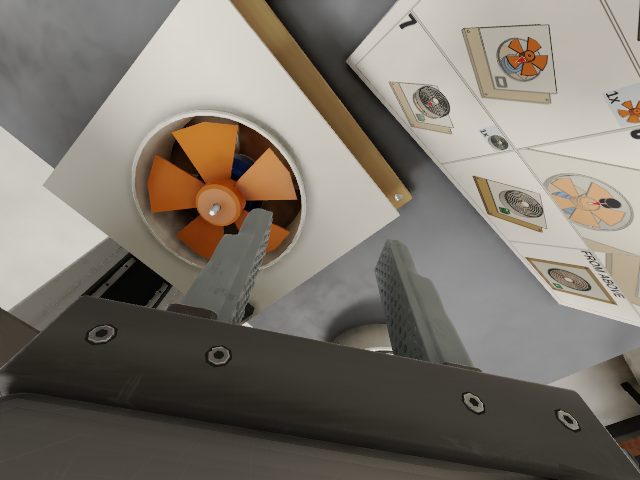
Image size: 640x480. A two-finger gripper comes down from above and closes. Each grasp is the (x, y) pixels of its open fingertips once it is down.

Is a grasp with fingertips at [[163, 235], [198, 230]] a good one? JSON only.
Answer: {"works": false, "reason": "too_narrow"}

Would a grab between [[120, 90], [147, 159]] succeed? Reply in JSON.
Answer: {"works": false, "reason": "slips"}

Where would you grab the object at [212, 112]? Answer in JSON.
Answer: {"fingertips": [[135, 127], [165, 151]]}

